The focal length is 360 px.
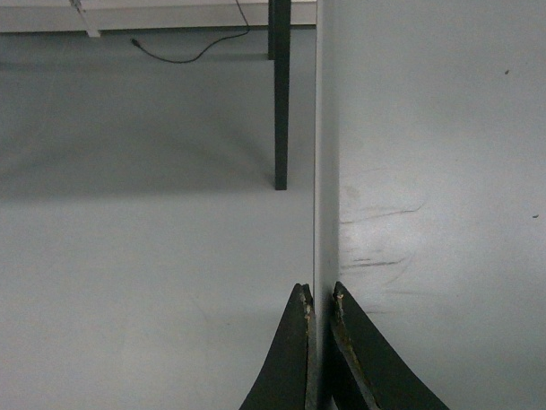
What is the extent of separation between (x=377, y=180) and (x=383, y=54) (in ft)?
0.163

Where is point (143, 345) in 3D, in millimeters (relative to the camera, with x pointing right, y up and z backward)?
(-319, -350, -903)

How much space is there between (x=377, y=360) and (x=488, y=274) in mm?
60

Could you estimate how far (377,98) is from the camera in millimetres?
127

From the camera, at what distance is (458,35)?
13.2cm

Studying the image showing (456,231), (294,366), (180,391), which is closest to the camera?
(294,366)

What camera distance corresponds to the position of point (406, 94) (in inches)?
4.99

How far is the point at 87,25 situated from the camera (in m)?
1.374

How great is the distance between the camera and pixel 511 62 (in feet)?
0.424

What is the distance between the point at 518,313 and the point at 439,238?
0.102ft

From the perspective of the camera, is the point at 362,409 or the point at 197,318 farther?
the point at 197,318

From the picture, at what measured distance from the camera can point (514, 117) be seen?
12.3 centimetres

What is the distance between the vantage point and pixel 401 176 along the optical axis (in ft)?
0.380

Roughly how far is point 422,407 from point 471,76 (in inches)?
4.47

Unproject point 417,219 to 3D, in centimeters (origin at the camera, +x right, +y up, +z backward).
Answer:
(4.5, -0.4, -11.1)

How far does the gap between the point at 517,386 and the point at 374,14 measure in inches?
5.13

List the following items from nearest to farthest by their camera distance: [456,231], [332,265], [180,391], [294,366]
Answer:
[294,366], [332,265], [456,231], [180,391]

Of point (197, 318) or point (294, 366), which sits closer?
point (294, 366)

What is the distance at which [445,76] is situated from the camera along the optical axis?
12.8 cm

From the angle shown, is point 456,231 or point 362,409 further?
point 456,231

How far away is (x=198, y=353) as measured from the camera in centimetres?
89.2

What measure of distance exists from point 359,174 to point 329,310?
49 mm

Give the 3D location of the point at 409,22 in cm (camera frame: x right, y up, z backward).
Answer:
(5.0, 6.7, -13.5)
